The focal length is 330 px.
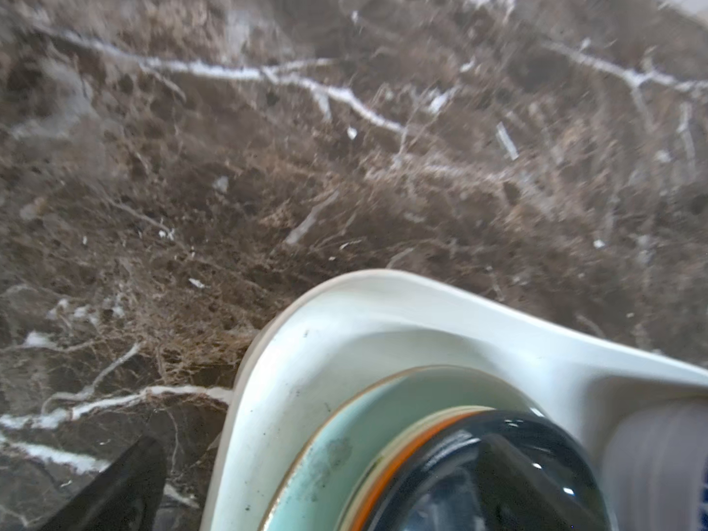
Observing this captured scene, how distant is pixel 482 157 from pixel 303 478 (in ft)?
0.70

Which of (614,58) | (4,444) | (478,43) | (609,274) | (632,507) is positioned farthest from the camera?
(614,58)

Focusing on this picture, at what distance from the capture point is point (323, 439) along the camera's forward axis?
0.472 ft

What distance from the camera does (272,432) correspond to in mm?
160

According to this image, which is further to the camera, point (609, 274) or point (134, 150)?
point (609, 274)

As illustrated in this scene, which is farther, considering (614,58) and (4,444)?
(614,58)

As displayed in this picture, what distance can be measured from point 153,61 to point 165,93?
1.7cm

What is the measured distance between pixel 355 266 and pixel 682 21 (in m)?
0.41

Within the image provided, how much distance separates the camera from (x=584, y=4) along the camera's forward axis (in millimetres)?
299

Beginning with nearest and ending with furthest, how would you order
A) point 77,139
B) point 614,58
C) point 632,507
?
point 77,139 → point 632,507 → point 614,58

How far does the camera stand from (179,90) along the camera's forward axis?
0.16m

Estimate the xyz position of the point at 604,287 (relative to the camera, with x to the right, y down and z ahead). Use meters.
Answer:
(0.185, 0.016, 0.266)

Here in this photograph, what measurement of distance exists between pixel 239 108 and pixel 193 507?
0.19 m

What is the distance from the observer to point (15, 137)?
0.440 ft

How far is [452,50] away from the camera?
0.781 ft

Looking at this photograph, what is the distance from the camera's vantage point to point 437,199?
0.22m

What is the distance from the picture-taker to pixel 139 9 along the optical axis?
16.1 centimetres

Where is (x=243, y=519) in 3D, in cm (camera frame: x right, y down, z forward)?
(-5.3, 11.3, 14.9)

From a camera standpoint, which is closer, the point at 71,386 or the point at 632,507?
the point at 71,386

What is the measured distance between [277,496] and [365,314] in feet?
0.29

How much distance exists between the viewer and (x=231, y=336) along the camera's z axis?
159 millimetres

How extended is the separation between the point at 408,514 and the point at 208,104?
20.5cm

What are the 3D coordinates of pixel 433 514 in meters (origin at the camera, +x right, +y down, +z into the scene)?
(0.033, 0.098, 0.141)
